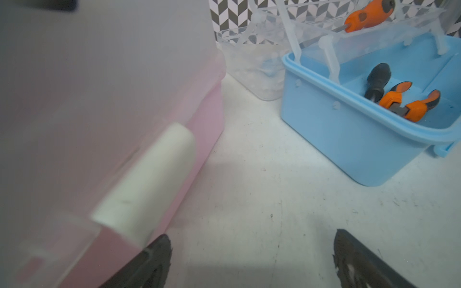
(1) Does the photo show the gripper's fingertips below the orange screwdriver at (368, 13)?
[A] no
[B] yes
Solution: B
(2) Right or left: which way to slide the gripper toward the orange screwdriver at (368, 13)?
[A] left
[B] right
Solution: B
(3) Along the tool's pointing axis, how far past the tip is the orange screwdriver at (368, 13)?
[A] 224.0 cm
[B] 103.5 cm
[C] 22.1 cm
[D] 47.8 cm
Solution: C
